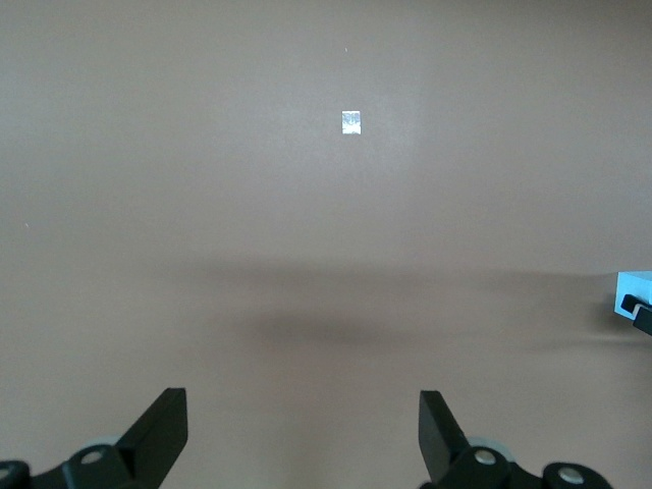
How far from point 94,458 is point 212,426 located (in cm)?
56.8

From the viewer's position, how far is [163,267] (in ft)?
1.87

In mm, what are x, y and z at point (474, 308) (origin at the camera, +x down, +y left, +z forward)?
(87, -214, 581)

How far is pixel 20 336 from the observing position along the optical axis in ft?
1.92

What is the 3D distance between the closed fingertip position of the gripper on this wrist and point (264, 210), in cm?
41.6

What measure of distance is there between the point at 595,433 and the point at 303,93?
2.236 ft

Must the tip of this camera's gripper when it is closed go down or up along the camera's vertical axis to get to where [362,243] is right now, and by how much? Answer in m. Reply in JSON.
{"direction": "up", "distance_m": 0.069}

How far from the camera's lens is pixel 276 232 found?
1.841ft

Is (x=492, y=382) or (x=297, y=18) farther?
(x=492, y=382)

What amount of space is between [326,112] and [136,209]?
29.9cm

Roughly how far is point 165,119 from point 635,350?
76.5 centimetres

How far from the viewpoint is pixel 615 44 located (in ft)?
1.71

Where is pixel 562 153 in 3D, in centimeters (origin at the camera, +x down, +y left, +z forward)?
(-13.3, -32.5, 54.4)

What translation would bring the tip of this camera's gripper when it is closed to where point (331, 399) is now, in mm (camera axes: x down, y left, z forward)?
(169, -14, 440)

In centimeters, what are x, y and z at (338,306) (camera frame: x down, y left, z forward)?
(8.4, -1.4, 58.0)

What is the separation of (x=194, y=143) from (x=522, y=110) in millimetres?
451

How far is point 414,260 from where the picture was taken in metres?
0.57

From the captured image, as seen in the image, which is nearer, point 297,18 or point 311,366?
point 297,18

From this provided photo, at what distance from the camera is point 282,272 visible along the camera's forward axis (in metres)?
0.57

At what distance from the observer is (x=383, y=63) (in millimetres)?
524

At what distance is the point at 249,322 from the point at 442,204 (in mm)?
328

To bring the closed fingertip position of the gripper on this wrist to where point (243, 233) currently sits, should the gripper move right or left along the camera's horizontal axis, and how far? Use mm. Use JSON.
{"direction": "left", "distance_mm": 111}

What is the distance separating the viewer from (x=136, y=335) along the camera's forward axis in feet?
1.92

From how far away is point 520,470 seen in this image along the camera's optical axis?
0.11 metres

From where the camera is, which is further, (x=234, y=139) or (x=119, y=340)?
(x=119, y=340)
